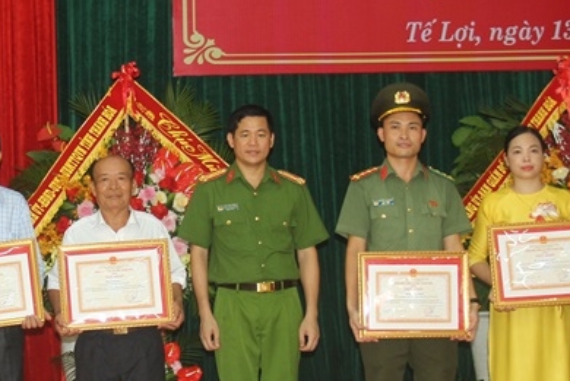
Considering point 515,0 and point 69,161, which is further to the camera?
point 515,0

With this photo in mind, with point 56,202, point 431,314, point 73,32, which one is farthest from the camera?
point 73,32

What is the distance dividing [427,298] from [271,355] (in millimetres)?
580

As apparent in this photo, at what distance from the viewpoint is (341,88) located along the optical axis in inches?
294

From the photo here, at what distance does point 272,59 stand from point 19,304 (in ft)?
10.1

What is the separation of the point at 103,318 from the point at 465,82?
370cm

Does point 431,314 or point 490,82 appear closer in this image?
point 431,314

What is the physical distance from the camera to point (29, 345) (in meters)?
6.80

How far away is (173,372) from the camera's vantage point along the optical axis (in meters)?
5.91

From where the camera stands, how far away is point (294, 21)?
715cm

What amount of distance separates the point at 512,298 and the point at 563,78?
5.60ft

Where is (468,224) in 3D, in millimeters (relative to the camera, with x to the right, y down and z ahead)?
(662, 122, 4744)

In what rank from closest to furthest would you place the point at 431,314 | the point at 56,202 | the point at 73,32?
the point at 431,314
the point at 56,202
the point at 73,32

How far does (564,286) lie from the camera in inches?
185

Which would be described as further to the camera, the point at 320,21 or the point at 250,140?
the point at 320,21

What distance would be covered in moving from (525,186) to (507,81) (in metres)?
2.84

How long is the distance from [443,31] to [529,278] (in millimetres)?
2779

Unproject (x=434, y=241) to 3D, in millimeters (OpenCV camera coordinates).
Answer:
(535, 183, 4694)

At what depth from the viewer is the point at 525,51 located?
7.23m

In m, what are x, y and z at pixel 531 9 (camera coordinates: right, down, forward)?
(1.35, -0.99, 7.25)

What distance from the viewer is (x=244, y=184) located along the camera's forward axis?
15.3ft

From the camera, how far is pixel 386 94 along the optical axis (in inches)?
185

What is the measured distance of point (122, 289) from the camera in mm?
4454
